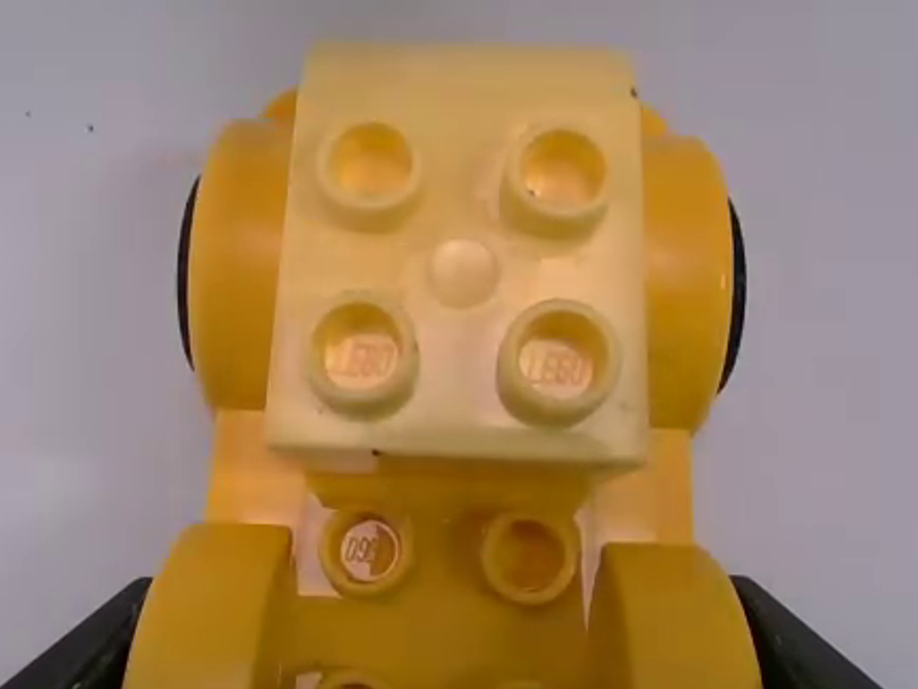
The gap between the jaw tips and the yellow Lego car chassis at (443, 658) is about 1.6 cm.
